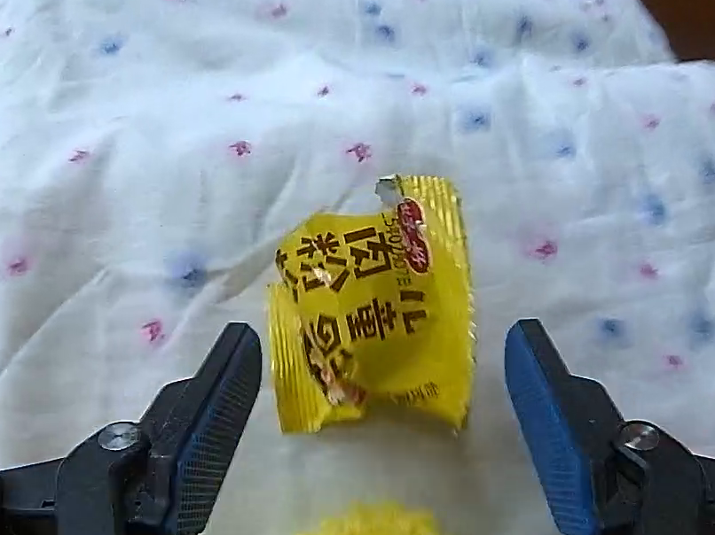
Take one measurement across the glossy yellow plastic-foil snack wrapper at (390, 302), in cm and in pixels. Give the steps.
Actual size ≈ 4.9 cm
Edges: (267, 306), (472, 300)
Apparent size = √((472 − 267)² + (306 − 300)²) = 205 px
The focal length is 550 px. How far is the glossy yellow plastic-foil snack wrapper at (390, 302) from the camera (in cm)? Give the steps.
Depth = focal length × actual size / apparent size = 550 × 4.9 / 205 = 13.1 cm
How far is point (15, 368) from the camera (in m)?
0.135
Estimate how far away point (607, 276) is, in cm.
17.5
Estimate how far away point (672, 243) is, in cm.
18.4
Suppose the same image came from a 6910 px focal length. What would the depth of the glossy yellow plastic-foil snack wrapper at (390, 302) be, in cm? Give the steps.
Depth = focal length × actual size / apparent size = 6910 × 4.9 / 205 = 165.2 cm
